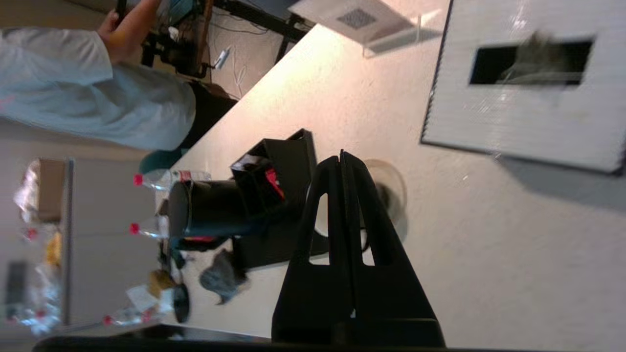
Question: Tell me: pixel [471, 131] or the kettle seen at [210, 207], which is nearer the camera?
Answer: Pixel [471, 131]

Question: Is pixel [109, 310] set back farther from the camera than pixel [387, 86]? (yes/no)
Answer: Yes

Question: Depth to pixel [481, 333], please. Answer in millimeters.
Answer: 370 mm

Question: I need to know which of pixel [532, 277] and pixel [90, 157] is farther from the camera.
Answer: Pixel [90, 157]

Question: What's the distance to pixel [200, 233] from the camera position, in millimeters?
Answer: 640 mm

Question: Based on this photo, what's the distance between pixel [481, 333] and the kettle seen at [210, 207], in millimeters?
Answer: 498 mm

